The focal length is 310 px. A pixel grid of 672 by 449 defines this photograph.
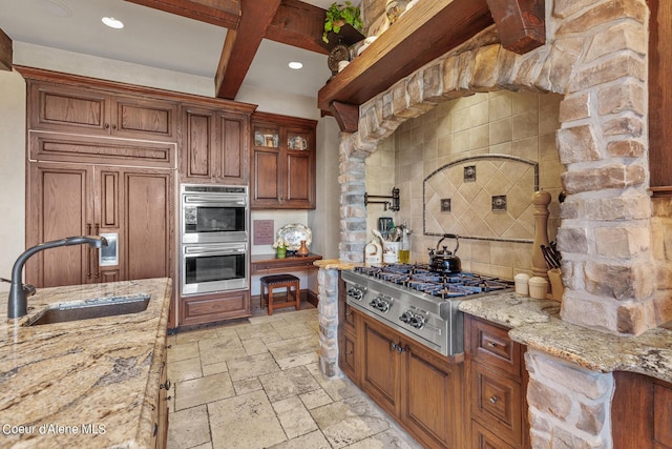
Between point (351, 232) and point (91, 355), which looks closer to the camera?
point (91, 355)

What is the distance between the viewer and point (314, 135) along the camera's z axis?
14.4ft

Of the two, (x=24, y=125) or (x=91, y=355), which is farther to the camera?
(x=24, y=125)

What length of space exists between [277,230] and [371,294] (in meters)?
2.81

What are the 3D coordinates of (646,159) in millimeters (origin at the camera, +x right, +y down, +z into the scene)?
(1042, -219, 1031)

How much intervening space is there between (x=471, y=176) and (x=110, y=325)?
7.39 ft

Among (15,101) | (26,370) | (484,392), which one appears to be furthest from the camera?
(15,101)

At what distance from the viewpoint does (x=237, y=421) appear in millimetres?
2018

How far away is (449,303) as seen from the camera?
4.81ft

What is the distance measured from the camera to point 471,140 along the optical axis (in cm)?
222

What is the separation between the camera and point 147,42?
9.91 feet

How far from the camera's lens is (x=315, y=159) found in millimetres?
4406

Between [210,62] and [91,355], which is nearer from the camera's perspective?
[91,355]

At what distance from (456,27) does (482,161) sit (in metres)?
0.96

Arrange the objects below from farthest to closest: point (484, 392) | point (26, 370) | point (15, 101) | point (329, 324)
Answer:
point (15, 101), point (329, 324), point (484, 392), point (26, 370)

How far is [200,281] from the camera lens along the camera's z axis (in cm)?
348

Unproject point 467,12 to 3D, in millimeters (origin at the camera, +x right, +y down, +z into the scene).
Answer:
(569, -916, 1327)

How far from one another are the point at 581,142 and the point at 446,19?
800 mm

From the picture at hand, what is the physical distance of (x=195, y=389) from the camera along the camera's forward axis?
2369mm

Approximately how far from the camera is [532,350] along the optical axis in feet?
3.50

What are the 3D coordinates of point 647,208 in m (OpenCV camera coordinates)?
(1.03, -0.05, 1.01)

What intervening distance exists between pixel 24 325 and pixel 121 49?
10.0 ft

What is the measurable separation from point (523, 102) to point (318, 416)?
2.39 m
